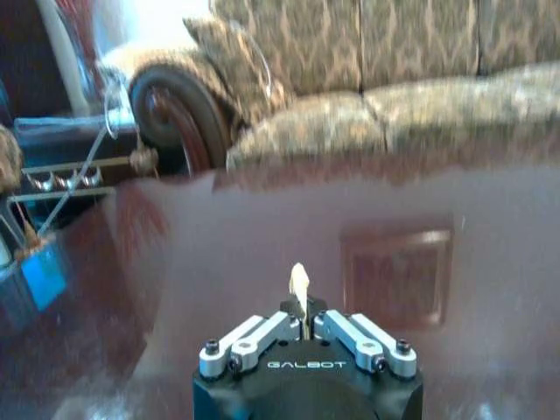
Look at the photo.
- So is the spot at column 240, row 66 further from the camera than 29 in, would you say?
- yes
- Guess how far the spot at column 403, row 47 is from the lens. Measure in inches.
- 51 in
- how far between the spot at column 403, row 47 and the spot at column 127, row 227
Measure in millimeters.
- 1323 mm
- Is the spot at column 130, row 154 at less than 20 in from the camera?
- no
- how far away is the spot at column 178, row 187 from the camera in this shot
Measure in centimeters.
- 51 cm
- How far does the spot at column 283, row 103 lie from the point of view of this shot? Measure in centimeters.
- 120 cm
